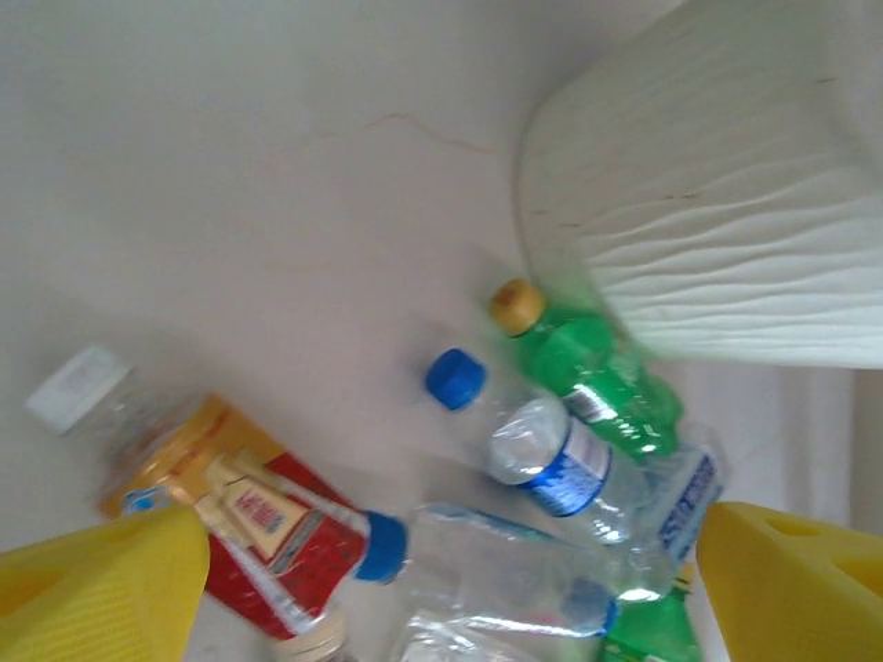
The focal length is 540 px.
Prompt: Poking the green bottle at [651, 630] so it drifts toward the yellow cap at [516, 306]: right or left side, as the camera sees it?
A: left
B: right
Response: B: right

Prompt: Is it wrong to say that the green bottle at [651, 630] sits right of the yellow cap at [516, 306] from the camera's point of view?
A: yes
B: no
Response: B: no

